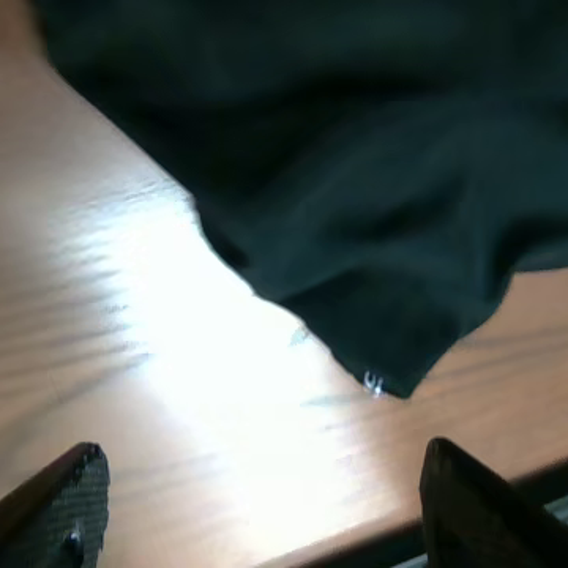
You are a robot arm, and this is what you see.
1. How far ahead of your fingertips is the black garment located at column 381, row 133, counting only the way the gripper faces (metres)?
Around 0.112 meters.
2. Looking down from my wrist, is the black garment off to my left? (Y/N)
N.
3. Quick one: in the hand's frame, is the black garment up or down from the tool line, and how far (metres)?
Up by 0.041 meters.
